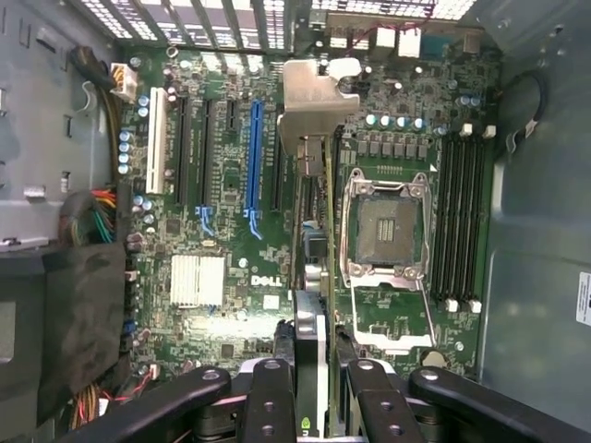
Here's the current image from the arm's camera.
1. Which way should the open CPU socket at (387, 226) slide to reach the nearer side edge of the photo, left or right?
right
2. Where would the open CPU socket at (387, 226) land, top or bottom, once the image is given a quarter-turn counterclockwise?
top
